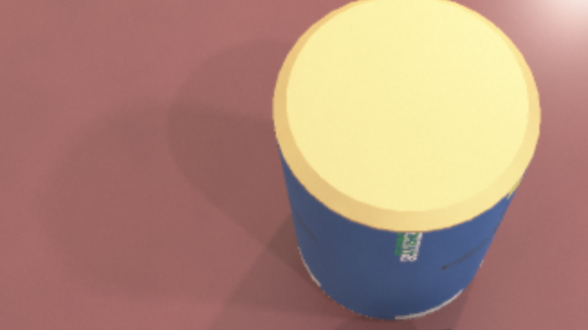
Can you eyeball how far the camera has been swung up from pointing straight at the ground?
around 24 degrees
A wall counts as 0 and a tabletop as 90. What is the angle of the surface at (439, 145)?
around 90 degrees
